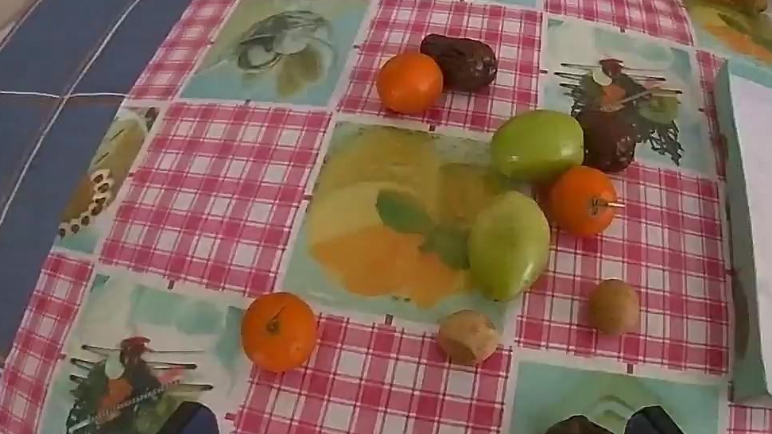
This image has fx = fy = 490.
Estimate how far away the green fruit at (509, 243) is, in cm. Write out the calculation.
Physical span ~ 4.4 cm
Edge pixels: (471, 277), (543, 215)
Apparent span = sqrt((543 - 471)**2 + (277 - 215)**2) = 95 px
Distance from the camera = focal length * physical span / apparent span = 490 * 4.4 / 95 = 22.7 cm
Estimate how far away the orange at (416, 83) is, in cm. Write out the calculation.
Physical span ~ 3.9 cm
Edge pixels: (376, 83), (443, 83)
Apparent span = 443 - 376 = 67 px
Distance from the camera = focal length * physical span / apparent span = 490 * 3.9 / 67 = 28.5 cm
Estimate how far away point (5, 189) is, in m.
0.278
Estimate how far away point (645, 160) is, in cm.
27.1
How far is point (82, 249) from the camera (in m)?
0.254
